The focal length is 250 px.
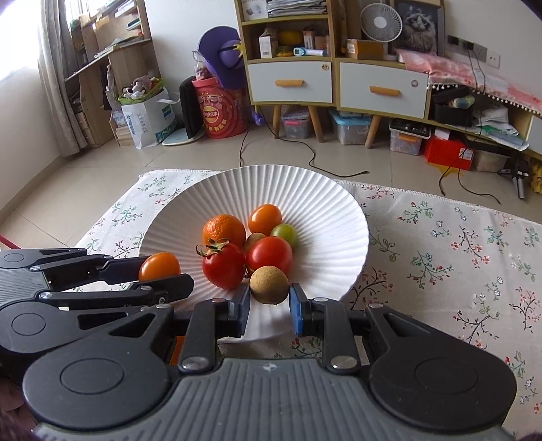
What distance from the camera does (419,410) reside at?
0.114 ft

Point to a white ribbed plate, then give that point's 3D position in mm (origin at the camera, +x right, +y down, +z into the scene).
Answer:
(331, 210), at (60, -19, 236)

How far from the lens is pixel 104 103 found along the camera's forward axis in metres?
1.269

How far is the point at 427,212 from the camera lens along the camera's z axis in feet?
0.837

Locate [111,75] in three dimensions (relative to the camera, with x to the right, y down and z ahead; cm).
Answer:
(-96.5, -94.6, 109.7)

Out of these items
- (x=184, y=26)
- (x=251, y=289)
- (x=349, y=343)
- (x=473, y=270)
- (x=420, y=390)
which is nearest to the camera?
(x=420, y=390)

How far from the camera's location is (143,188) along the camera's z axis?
38.0cm

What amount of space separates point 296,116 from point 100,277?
3.599 ft

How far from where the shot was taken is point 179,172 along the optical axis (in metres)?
0.393

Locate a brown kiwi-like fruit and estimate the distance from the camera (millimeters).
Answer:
(269, 284), 132 millimeters

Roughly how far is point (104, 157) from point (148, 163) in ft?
1.874

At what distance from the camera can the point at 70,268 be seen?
12.8 centimetres

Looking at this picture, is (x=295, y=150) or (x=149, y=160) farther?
(x=149, y=160)

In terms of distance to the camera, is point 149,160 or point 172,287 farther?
point 149,160

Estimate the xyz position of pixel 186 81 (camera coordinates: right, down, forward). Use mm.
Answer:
(-423, -768, 1085)

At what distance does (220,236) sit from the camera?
0.214 metres

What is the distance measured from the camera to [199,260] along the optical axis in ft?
0.766

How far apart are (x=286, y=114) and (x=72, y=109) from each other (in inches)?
68.53

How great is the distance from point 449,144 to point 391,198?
0.864 metres

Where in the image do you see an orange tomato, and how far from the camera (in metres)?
(159, 266), 0.164 metres
